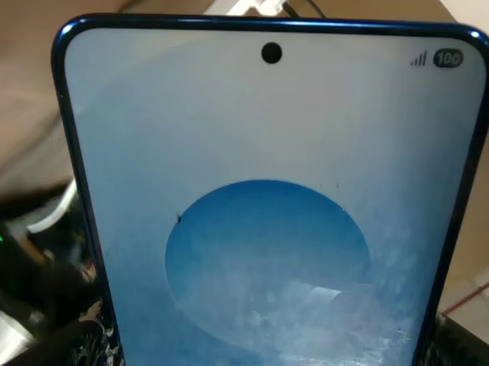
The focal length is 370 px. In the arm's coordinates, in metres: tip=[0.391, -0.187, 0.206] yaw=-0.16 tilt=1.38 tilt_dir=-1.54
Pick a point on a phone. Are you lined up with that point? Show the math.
Phone: at (269, 220)
Spot straight below the gripper: (268, 328)
Error right in the image: about 0.023 m
Error up in the image: about 0.012 m
Image right, in the arm's axes = (cos(yaw), sin(yaw)) = (cos(-0.16), sin(-0.16)) = (0.987, -0.159)
Image up, in the arm's axes = (-sin(yaw), cos(yaw)) = (0.159, 0.987)
Move = error right * image right + error up * image up = 0.023 * (0.987, -0.159) + 0.012 * (0.159, 0.987) = (0.025, 0.008) m
New position = tip + move = (0.391, -0.187) + (0.025, 0.008) = (0.416, -0.179) m
Length of the move = sqrt(0.025^2 + 0.008^2) = 0.026 m
Lined up (within 0.02 m)? 0.026 >= 0.02, so no
